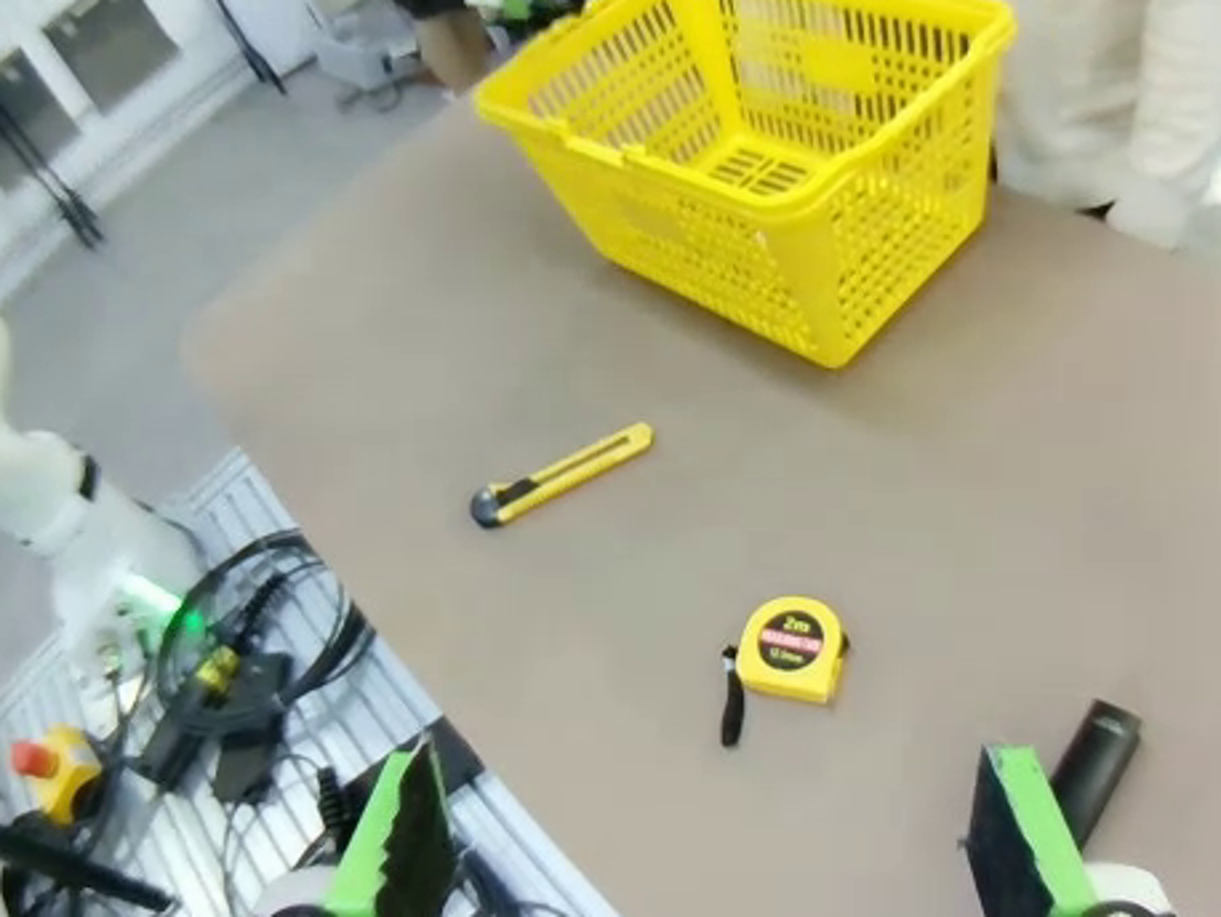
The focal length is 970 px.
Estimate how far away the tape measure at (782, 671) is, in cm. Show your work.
Physical span ≈ 6.8 cm
Opposite edges: (726, 671), (841, 671)
Apparent span = 841 - 726 = 115 px
Depth = focal length × physical span / apparent span = 970 × 6.8 / 115 = 57.4 cm
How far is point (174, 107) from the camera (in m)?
3.925
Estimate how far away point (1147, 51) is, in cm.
64.2
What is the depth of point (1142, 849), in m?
0.438
